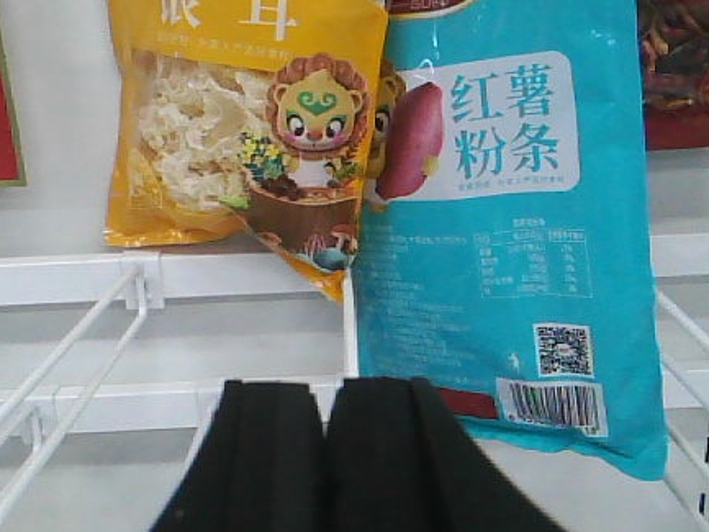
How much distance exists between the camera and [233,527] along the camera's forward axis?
0.279 ft

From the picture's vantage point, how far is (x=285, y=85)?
0.431 metres

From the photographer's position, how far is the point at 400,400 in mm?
113

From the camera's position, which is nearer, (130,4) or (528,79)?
(528,79)

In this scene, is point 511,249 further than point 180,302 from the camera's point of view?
No

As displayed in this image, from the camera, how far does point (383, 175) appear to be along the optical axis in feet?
1.499

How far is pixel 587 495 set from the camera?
64.8 centimetres

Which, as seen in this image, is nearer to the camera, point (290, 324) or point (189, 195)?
point (189, 195)

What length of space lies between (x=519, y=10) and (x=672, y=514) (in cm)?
44.5

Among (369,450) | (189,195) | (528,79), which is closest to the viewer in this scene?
(369,450)

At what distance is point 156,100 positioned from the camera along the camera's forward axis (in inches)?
18.47

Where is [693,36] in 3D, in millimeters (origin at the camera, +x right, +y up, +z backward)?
(191, 130, -462)

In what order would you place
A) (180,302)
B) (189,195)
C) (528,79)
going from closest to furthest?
(528,79)
(189,195)
(180,302)

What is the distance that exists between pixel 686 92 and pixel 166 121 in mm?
304

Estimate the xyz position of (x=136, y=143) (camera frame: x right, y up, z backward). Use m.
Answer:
(-0.134, 0.076, -0.491)

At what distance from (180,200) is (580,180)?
22.9 centimetres

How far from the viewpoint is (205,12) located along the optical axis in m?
0.432

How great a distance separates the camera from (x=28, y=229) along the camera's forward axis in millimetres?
545

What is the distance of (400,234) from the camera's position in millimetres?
466

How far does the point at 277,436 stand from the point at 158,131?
1.307 ft

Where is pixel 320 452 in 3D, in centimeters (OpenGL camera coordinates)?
(-0.4, -2.3, -10.1)

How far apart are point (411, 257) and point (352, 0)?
147mm

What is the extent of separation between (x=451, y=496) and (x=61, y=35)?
1.610 feet
